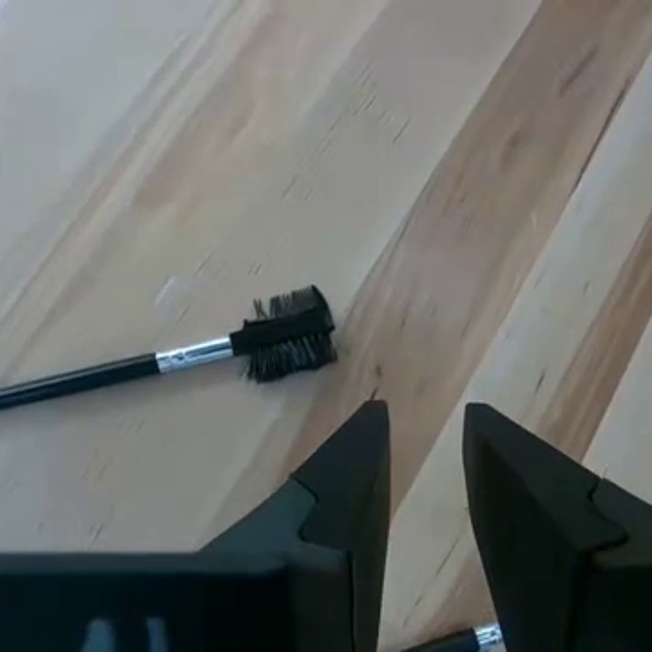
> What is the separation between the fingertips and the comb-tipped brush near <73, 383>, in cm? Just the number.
10.3
